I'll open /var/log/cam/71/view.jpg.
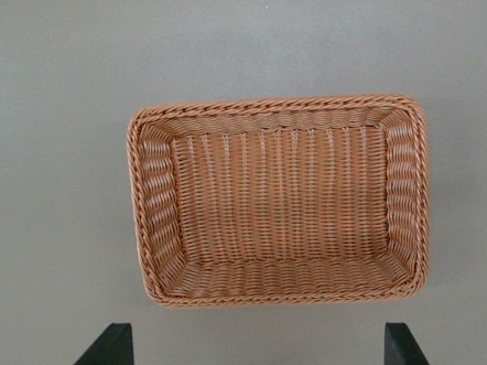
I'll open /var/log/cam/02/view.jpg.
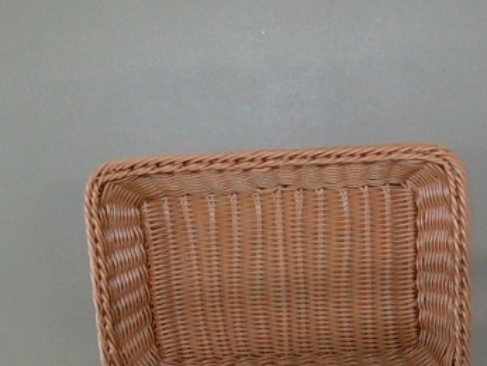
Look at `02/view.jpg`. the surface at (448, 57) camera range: 52.6 centimeters
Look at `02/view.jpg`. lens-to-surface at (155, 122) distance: 55.4 centimeters
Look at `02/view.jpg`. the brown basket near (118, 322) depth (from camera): 51.3 centimeters
